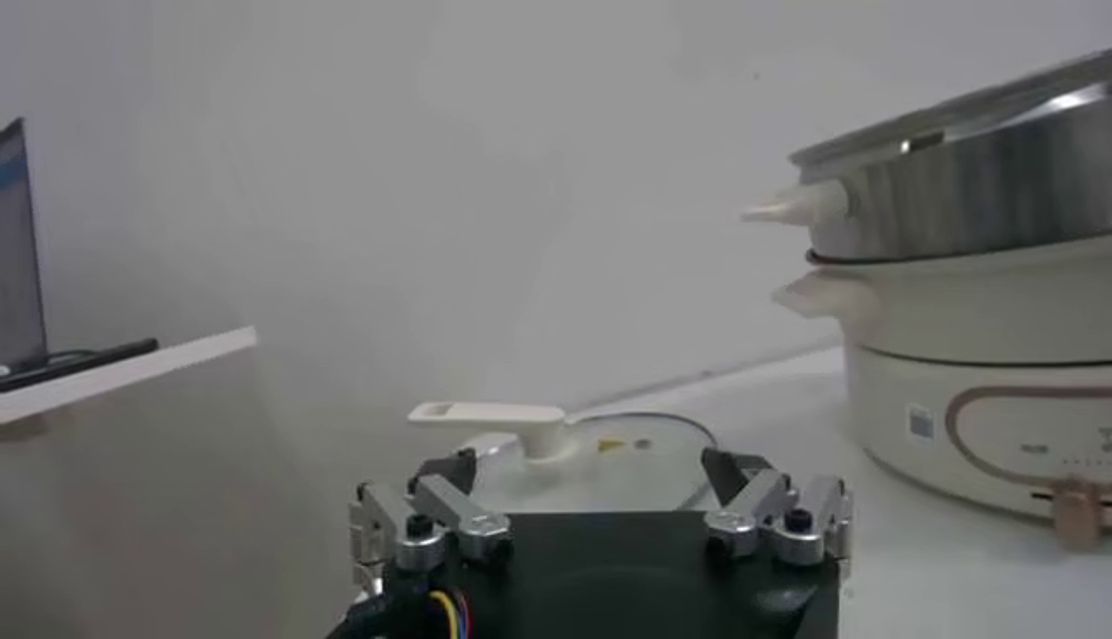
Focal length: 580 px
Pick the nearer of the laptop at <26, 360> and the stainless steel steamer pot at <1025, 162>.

The stainless steel steamer pot.

